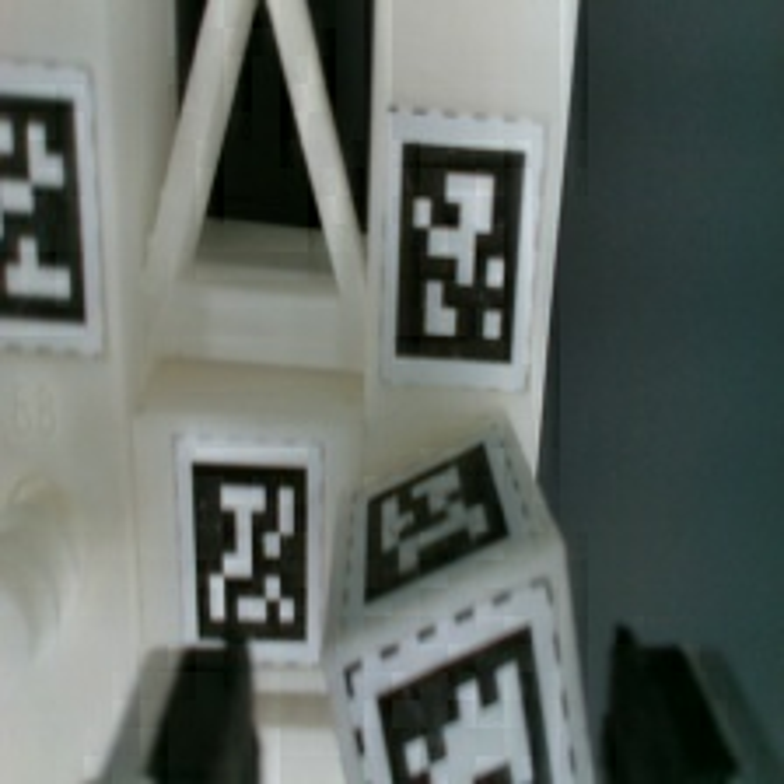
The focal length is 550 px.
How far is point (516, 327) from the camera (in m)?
0.096
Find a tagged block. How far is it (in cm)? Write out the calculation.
Location: (449, 656)
Endpoints: (330, 632), (569, 603)
Size in the image = sqrt((569 - 330)**2 + (632 - 603)**2) = 241 px
Physical size ~ 3.1 cm
Distance = focal length * physical size / size in the image = 550 * 3.1 / 241 = 7.1 cm
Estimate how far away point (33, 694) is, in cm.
10.3
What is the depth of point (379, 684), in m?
0.070
